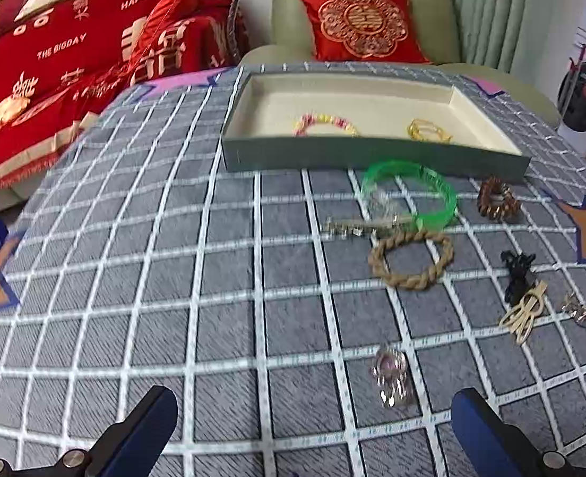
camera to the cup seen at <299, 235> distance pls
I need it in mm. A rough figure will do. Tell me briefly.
No cup in view, so I can't say.

